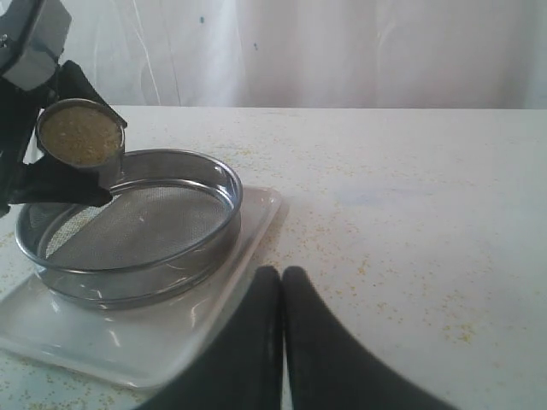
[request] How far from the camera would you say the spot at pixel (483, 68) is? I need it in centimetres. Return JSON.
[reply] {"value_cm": 69.3}
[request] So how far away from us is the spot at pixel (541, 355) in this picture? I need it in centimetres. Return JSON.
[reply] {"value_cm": 29.1}
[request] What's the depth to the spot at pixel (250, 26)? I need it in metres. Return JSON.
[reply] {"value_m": 0.763}
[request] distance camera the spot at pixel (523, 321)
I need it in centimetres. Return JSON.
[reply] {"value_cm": 31.6}
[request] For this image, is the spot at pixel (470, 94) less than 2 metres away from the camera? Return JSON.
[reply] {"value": true}
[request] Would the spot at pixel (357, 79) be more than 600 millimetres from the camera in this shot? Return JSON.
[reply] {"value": true}
